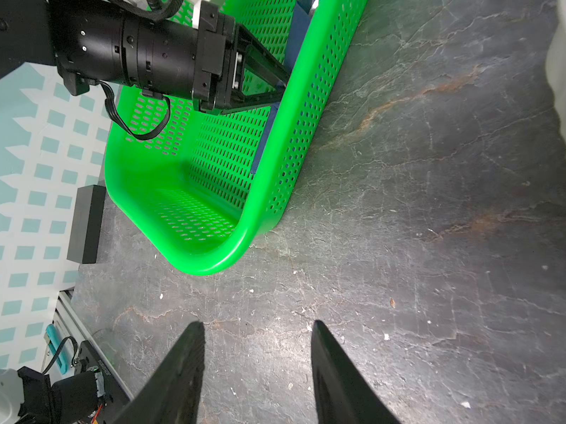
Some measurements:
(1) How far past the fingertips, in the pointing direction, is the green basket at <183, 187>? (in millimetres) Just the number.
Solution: 260
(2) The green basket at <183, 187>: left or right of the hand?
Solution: left
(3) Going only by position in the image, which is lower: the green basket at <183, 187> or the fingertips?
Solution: the fingertips
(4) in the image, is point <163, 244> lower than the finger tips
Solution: no
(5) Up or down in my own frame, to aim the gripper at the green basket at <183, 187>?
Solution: down
